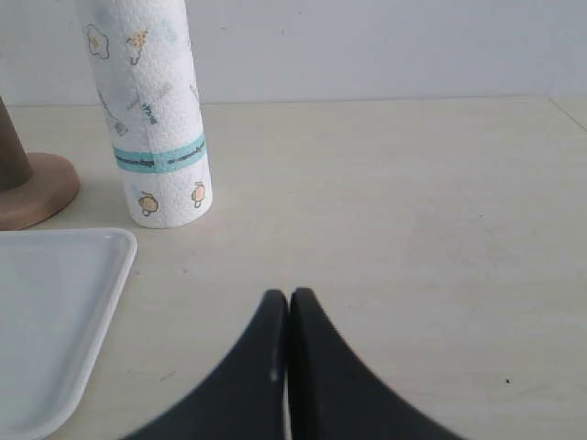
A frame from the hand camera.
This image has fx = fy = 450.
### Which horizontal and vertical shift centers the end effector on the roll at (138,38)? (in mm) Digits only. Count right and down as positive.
(-109, -67)

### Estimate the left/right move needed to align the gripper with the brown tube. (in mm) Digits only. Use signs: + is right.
-273

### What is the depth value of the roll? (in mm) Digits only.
334

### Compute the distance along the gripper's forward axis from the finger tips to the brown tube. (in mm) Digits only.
342

